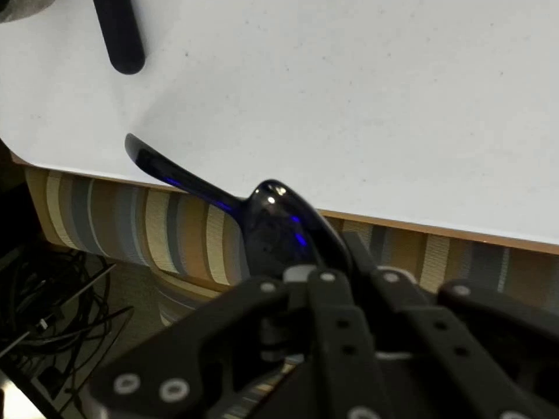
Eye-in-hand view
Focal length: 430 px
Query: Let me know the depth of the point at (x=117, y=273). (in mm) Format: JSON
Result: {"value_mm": 699}
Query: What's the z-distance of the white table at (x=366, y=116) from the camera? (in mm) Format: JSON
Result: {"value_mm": 271}
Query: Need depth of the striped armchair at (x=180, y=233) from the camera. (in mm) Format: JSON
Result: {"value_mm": 431}
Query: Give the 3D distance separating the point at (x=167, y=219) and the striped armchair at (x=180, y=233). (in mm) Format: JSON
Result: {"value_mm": 19}
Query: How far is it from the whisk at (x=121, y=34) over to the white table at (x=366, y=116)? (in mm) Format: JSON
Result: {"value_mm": 166}
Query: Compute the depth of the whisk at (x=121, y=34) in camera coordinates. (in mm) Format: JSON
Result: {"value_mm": 273}
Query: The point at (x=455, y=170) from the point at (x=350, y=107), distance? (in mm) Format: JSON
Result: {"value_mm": 77}
